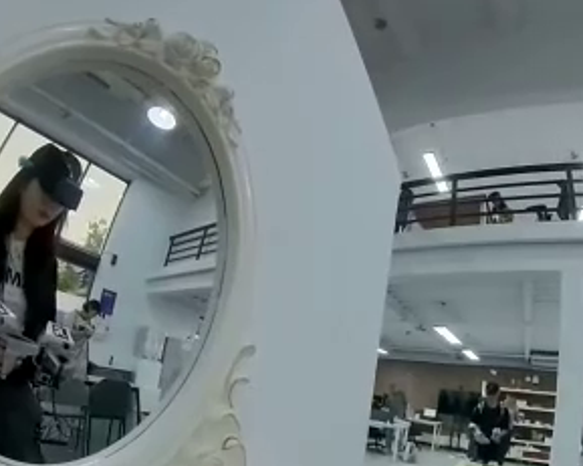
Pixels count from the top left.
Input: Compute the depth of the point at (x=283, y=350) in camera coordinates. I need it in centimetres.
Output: approximately 61.3 centimetres
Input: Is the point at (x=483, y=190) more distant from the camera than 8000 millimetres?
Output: no
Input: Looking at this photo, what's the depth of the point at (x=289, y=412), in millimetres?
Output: approximately 588 millimetres
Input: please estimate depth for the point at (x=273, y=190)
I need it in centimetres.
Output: approximately 65.3 centimetres
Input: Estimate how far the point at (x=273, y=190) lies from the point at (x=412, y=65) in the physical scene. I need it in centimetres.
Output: approximately 453.4 centimetres
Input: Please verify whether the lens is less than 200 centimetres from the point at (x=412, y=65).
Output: no
